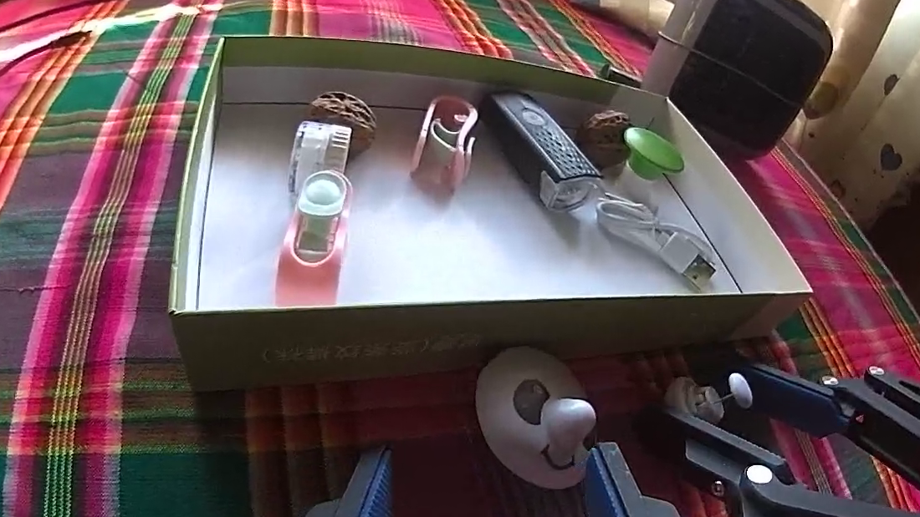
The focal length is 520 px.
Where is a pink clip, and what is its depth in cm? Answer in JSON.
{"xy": [449, 118], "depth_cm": 21.1}
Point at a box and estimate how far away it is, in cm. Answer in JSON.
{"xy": [445, 283], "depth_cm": 17.5}
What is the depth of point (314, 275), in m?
0.133
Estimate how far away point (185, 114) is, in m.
0.184
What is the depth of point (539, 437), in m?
0.128
